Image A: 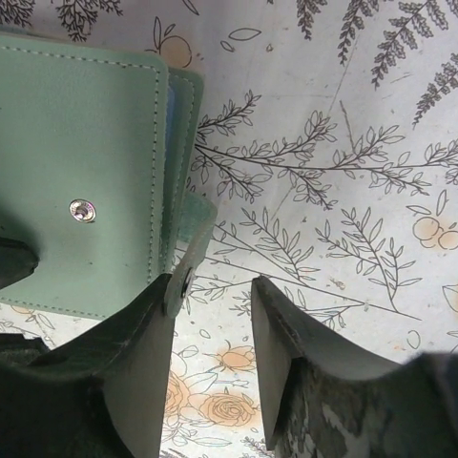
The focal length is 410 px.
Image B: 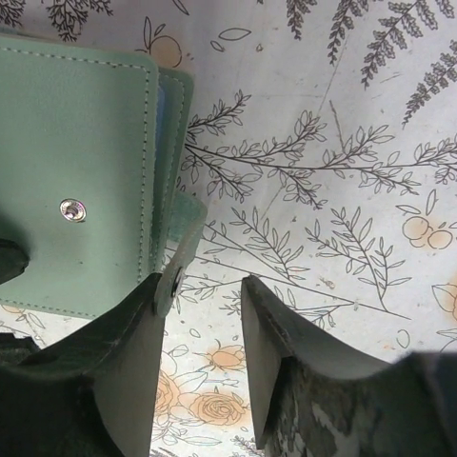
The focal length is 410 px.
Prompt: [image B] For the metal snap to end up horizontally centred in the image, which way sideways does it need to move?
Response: right

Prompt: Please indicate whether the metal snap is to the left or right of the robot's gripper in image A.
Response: left

